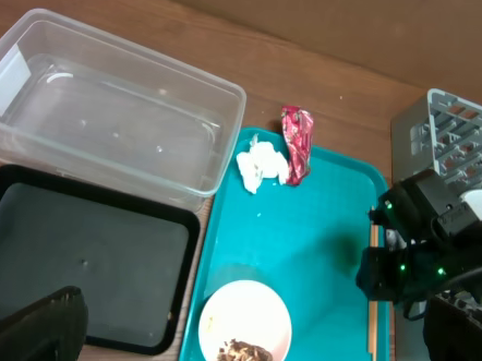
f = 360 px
Can you tell me the distance from the gripper's fingers to the bowl at (245, 315) in millimeters?
414

